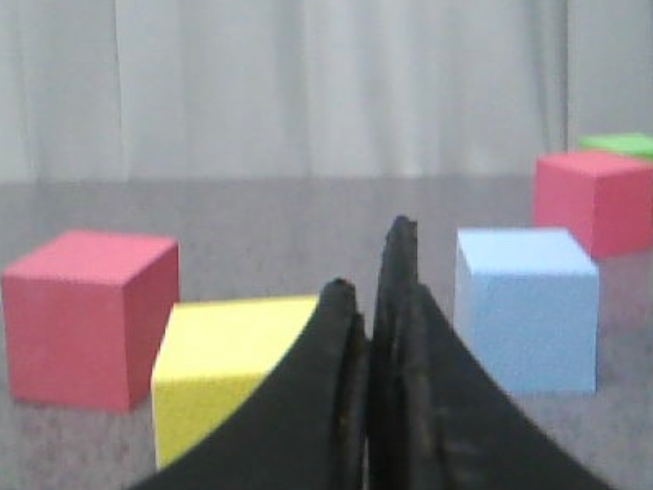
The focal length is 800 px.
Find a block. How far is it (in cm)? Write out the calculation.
Pixel: (85, 300)
Edge pixels: (82, 405), (94, 232)
Span in pixels = √((94 - 82)² + (405 - 232)²) = 173 px
Physical span ≈ 8.4 cm
Distance = focal length × physical span / span in pixels = 800 × 8.4 / 173 = 38.8 cm
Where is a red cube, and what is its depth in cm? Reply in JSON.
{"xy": [591, 192], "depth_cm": 55.0}
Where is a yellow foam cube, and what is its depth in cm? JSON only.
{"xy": [221, 348], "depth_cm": 29.0}
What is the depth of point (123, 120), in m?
0.776
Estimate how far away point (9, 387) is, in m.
0.389
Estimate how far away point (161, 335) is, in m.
0.394
